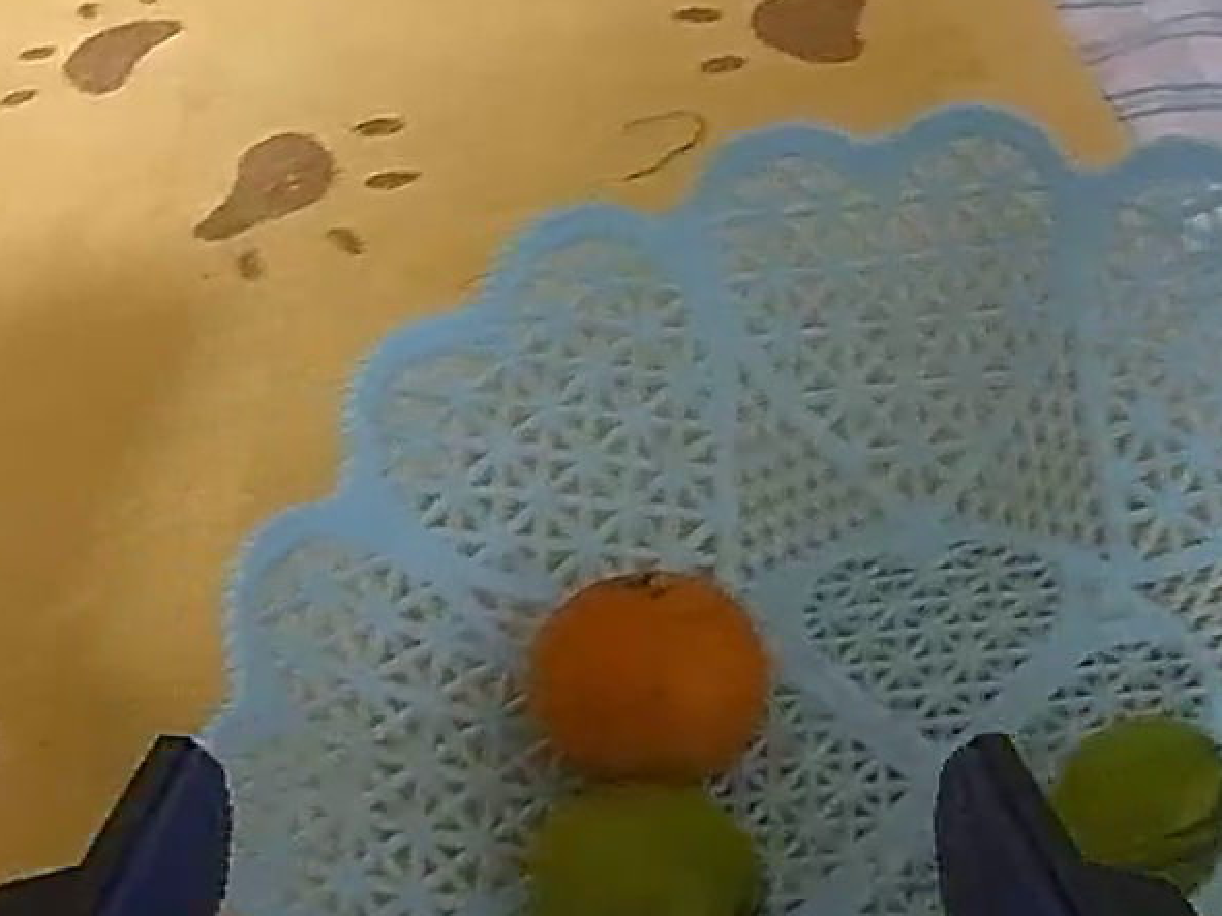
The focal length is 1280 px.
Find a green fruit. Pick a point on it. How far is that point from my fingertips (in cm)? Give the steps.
Where the fingertips would meet: pixel (581, 788), depth ≈ 12.9 cm
Green fruit: pixel (637, 875), depth ≈ 17.6 cm
Ahead = object depth - fingertip depth = 17.6 - 12.9 = 4.7 cm
Right of the fingertips ≈ 0.9 cm
Down from the fingertips ≈ 2.7 cm
Distance = √(ahead² + right² + down²) = √(4.7² + 0.9² + 2.7²) = 5.5 cm
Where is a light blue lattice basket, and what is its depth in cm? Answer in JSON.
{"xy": [1026, 447], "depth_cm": 23.0}
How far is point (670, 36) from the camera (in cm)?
35.1
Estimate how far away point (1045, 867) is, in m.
0.09
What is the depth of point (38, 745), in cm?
22.7
